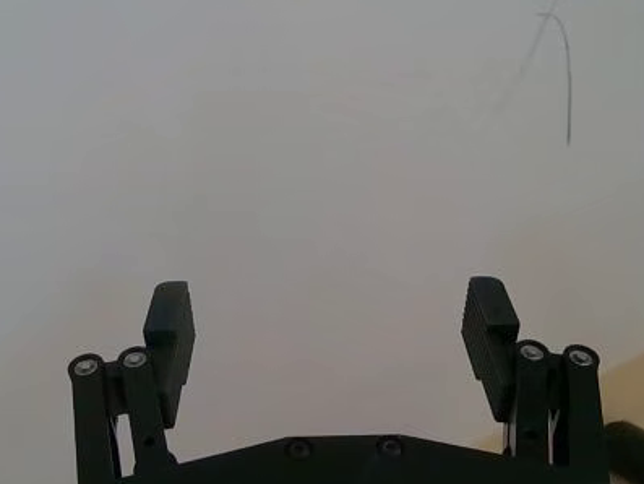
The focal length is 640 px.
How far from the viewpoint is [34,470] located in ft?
1.252

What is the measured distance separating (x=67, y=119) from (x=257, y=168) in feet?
0.377

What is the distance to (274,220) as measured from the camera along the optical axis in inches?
16.54

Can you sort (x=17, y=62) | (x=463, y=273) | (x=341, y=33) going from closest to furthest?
1. (x=17, y=62)
2. (x=341, y=33)
3. (x=463, y=273)

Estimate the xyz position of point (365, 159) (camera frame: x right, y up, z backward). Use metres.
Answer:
(0.029, 0.055, -0.432)

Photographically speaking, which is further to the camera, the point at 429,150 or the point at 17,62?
the point at 429,150

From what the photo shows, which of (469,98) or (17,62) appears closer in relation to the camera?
(17,62)

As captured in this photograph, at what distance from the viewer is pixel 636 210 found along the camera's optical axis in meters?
0.576

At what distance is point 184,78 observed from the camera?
0.365 meters

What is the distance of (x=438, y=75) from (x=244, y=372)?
0.247m

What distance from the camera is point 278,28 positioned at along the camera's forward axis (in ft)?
1.251

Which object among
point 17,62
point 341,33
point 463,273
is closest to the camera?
point 17,62

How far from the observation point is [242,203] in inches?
15.99

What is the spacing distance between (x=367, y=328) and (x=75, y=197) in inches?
9.09

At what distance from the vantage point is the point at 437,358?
1.700 feet

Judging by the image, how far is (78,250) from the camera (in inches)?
14.57

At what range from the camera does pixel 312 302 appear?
456 mm

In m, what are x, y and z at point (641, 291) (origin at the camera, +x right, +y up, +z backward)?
(0.304, -0.047, -0.611)

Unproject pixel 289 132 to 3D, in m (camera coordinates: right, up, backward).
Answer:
(-0.021, 0.069, -0.402)

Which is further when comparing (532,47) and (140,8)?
(532,47)

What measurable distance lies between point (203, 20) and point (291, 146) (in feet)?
0.305

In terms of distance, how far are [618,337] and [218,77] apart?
1.512ft

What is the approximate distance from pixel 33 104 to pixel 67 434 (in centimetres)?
19.9
